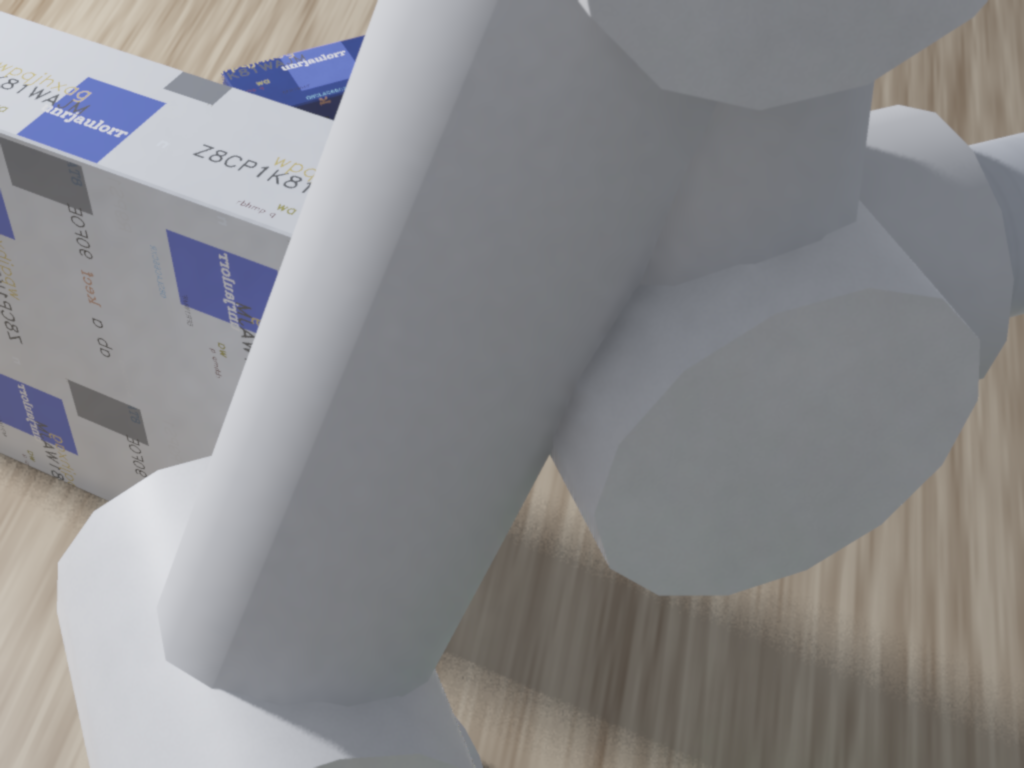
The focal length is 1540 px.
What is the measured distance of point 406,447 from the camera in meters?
0.34

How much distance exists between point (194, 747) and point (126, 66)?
24.9 centimetres

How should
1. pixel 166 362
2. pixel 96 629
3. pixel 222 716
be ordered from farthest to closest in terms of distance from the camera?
1. pixel 166 362
2. pixel 96 629
3. pixel 222 716

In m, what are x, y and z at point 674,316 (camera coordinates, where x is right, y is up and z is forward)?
(0.036, 0.015, 0.337)

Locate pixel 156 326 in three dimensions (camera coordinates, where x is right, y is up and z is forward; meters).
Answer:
(-0.123, 0.020, 0.532)

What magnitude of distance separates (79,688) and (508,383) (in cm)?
18.6

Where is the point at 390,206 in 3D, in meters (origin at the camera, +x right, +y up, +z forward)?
(-0.025, 0.036, 0.315)

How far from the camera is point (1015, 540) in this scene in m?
0.62

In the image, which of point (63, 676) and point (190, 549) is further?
point (63, 676)

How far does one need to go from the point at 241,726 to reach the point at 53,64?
10.10 inches

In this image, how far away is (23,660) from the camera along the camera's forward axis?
0.58 metres

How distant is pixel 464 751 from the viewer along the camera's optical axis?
41.5 cm

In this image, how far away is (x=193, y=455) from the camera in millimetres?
577

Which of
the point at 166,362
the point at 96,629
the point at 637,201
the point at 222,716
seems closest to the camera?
the point at 637,201

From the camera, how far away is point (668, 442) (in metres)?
0.34

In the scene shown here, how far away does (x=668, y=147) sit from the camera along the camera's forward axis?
306 mm

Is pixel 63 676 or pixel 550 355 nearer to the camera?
pixel 550 355

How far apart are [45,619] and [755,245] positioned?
1.210 feet

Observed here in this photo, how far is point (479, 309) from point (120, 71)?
0.26m

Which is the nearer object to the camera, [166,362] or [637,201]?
[637,201]

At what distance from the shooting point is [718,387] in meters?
0.34

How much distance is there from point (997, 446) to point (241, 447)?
0.40 m

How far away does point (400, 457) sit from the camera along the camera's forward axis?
0.34 meters
